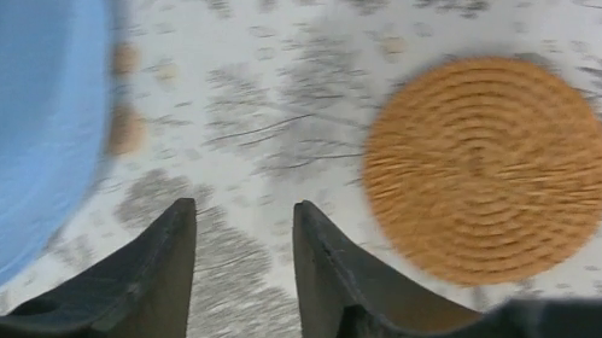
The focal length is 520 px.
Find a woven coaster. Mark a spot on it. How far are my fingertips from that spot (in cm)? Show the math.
Where the fingertips would meet: pixel (243, 210), depth ≈ 14.9 cm
Woven coaster: pixel (487, 163), depth ≈ 22.4 cm
Forward = object depth - fingertip depth = 22.4 - 14.9 = 7.5 cm
Right of the fingertips ≈ 10.5 cm
Down from the fingertips ≈ -1.1 cm
Distance = sqrt(forward^2 + right^2 + down^2) = sqrt(7.5^2 + 10.5^2 + (-1.1)^2) = 13.0 cm
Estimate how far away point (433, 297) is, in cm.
8.0
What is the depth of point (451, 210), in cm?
22.9
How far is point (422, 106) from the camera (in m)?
0.234
